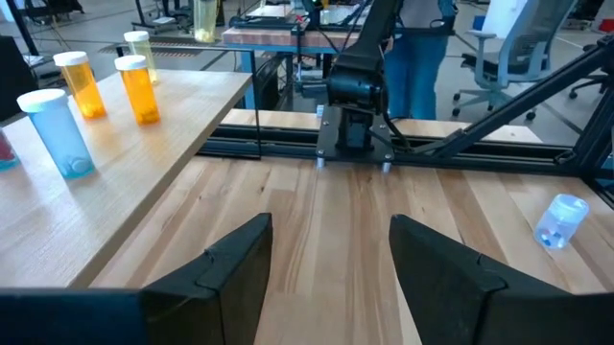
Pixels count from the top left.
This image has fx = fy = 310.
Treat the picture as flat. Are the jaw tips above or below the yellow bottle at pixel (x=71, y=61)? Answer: The jaw tips appear below the yellow bottle at pixel (x=71, y=61) in the picture.
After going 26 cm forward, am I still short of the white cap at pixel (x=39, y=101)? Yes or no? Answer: no
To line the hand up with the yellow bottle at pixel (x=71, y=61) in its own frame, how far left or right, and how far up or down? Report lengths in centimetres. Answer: In the tool frame, pointing the fingers straight at the yellow bottle at pixel (x=71, y=61) calls for a shift of 23.3 cm left and 5.7 cm up.
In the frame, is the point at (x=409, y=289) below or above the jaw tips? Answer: In the frame, the point at (x=409, y=289) is below the jaw tips.
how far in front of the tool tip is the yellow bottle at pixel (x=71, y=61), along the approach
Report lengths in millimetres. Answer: The yellow bottle at pixel (x=71, y=61) is 209 mm ahead.
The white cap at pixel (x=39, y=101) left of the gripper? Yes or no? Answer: yes
